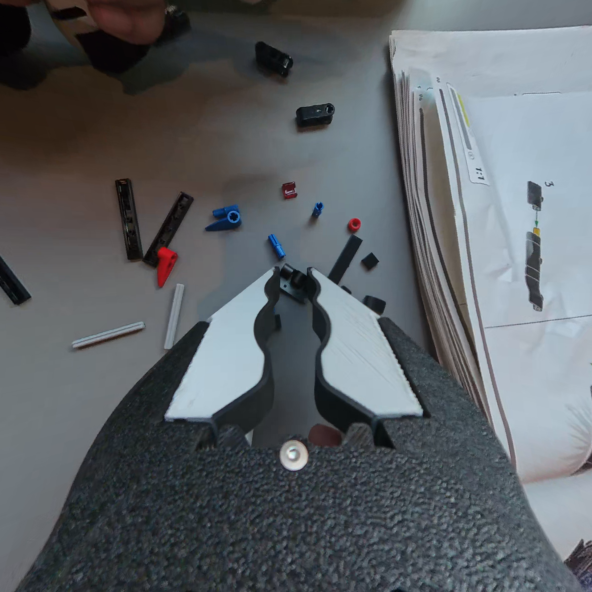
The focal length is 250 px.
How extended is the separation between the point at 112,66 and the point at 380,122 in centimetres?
15.7

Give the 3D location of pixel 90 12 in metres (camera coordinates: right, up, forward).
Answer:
(-0.090, 0.123, 0.108)

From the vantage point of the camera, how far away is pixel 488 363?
12.1 centimetres

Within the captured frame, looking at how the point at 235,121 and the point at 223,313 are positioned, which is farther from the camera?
the point at 235,121

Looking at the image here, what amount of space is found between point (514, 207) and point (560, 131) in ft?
0.227

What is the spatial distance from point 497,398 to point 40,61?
31.2 centimetres

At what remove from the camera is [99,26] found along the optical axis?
0.367 ft

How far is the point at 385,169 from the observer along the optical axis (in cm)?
16.3

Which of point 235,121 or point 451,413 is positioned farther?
point 235,121

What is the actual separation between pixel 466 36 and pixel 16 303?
1.068ft

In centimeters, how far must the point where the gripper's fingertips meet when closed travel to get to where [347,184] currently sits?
6.8

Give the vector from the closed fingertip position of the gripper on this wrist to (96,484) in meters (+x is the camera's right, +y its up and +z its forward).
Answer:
(-0.040, -0.052, -0.103)

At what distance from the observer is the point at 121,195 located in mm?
147

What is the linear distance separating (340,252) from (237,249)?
65 mm

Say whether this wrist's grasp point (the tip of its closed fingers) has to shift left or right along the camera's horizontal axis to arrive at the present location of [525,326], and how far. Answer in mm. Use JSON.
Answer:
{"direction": "right", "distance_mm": 117}

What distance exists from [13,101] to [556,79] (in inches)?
13.49

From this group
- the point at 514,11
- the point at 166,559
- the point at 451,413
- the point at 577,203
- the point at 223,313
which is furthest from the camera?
the point at 514,11

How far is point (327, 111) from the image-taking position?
0.156m

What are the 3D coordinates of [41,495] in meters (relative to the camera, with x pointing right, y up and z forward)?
(-0.146, -0.115, 0.142)

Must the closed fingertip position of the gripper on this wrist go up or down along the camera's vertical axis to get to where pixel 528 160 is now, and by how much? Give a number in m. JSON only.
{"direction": "up", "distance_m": 0.067}

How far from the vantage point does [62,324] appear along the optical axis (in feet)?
0.478

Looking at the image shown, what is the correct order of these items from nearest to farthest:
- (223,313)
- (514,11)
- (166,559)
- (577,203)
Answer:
(166,559), (223,313), (577,203), (514,11)

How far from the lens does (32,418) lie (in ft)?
0.470

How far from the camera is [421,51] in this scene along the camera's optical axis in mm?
161

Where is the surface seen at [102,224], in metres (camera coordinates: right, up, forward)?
(-0.116, 0.043, 0.149)

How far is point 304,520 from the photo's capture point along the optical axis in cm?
4.3
